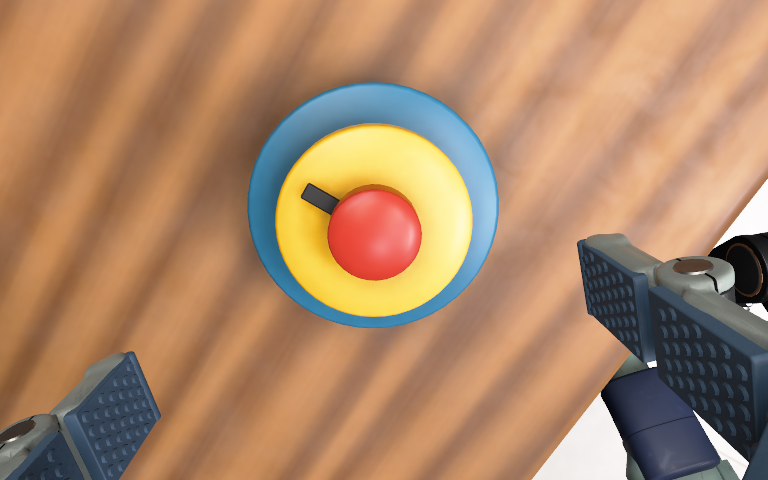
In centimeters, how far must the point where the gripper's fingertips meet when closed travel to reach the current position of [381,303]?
9.5

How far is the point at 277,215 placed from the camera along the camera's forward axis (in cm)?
25.3

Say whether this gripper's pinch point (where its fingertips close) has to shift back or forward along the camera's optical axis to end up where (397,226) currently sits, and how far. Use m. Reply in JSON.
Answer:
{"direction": "forward", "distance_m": 0.066}

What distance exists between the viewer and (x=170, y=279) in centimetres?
32.5

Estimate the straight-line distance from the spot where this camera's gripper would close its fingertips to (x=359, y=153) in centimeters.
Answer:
10.0

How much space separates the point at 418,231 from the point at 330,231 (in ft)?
0.127

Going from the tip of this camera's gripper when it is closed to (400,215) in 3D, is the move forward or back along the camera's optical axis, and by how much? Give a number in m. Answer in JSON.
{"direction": "forward", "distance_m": 0.065}

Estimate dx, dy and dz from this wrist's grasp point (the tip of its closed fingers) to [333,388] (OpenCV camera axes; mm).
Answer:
(-26, 67, 180)

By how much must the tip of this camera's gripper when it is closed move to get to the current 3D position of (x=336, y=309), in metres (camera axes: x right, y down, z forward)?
(-0.017, 0.006, 0.099)

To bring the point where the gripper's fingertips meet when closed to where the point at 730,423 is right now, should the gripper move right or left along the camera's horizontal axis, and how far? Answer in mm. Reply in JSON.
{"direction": "right", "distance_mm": 73}

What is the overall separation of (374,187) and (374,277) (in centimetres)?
4.0

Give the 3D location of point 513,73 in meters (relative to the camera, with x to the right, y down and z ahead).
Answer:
(0.071, -0.092, 0.297)

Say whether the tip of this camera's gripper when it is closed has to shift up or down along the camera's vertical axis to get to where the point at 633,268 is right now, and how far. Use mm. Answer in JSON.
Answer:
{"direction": "up", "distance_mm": 21}

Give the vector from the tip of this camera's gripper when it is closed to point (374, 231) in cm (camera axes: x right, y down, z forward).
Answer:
(0.3, -3.2, 6.6)

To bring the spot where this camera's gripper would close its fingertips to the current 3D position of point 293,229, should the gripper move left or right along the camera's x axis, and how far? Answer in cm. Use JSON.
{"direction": "left", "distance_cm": 3.5}

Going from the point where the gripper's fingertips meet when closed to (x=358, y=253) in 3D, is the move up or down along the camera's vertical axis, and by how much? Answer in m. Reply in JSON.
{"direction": "up", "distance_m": 0.022}

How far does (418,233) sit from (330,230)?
0.039 m

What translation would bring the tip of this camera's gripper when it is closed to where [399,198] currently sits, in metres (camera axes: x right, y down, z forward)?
(0.014, -0.046, 0.066)

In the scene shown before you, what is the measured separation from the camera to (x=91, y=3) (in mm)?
282

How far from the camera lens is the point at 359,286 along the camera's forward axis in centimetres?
26.0
